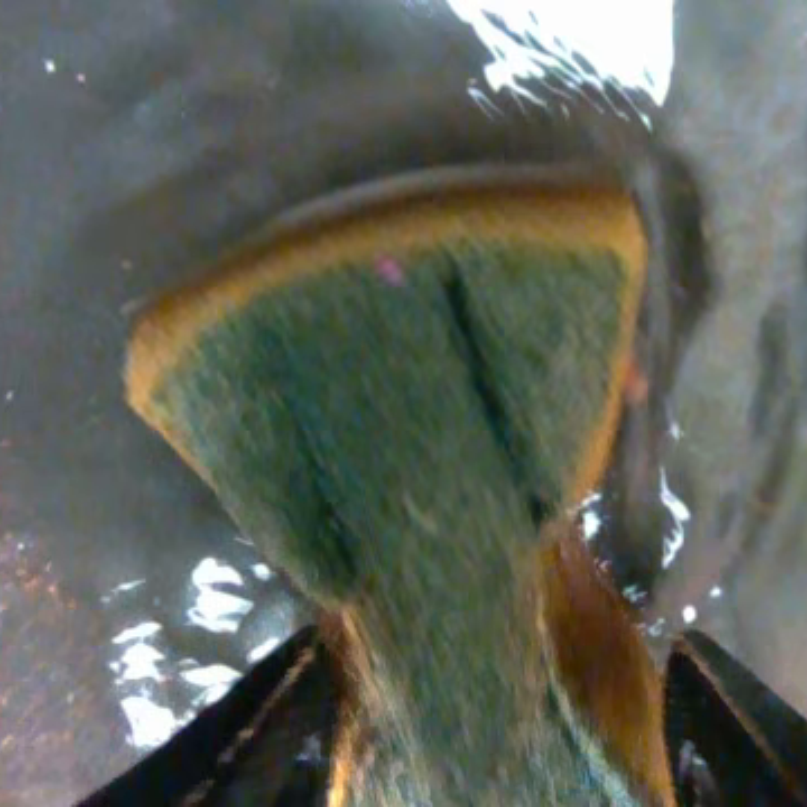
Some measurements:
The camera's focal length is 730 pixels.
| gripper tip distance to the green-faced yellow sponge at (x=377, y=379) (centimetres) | 4.3 |
